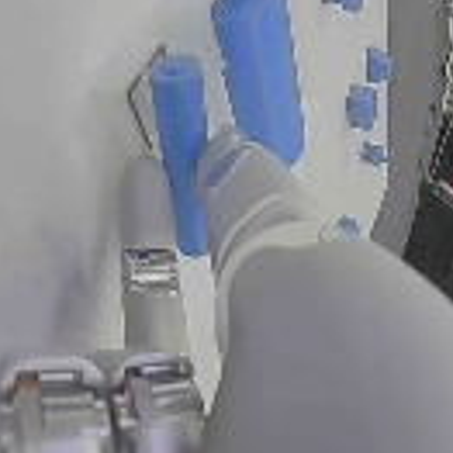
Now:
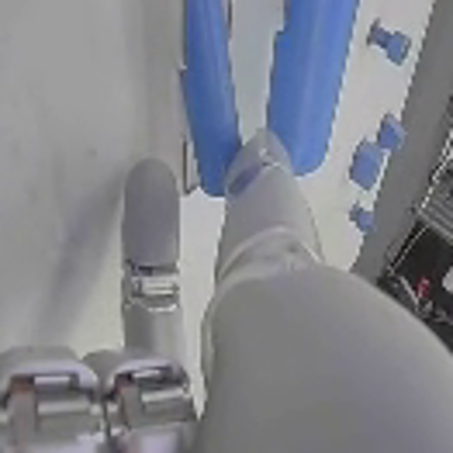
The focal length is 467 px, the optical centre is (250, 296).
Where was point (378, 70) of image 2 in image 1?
[341, 24]
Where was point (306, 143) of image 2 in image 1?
[283, 140]
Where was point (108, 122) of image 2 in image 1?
[103, 218]
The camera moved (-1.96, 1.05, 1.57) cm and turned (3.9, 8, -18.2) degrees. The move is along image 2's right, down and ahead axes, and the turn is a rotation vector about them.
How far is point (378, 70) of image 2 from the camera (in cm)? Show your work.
Same point in image 1: (341, 24)
Lens distortion: too large to triangulate
Depth by eye ≈ 26.2 cm
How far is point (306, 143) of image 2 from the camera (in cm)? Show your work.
Same point in image 1: (283, 140)
Lens distortion: too large to triangulate
Depth by eye ≈ 15.8 cm
